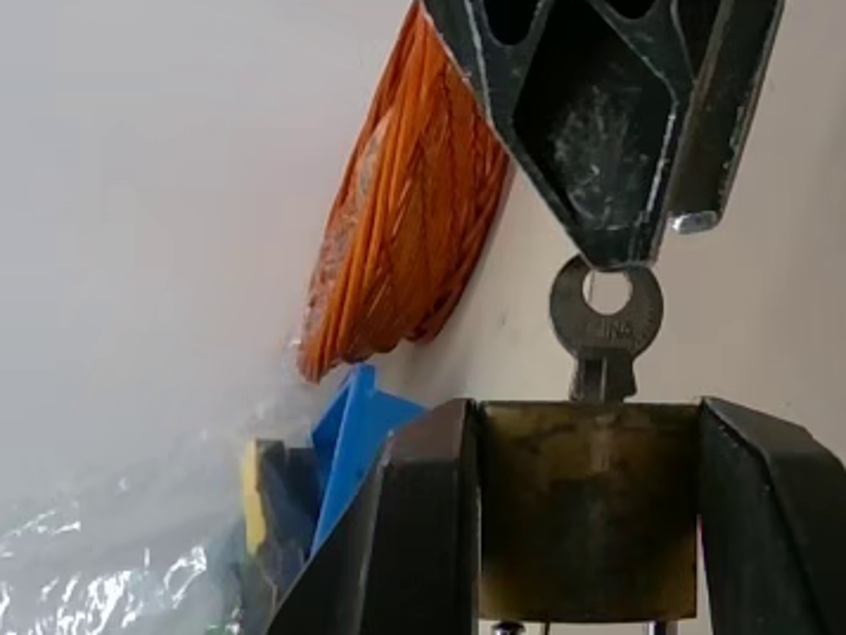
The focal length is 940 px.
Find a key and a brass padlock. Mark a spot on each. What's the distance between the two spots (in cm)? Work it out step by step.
Key: pixel (605, 328), depth ≈ 10.9 cm
Brass padlock: pixel (586, 512), depth ≈ 10.4 cm
Difference across the image ≈ 2.1 cm
Depth difference = 10.9 − 10.4 = 0.5 cm
Straight-line distance = √(difference across the image² + depth difference²) = √(2.1² + 0.5²) = 2.2 cm
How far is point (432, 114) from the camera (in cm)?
47.8
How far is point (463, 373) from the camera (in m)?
0.497
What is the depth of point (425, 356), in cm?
58.8
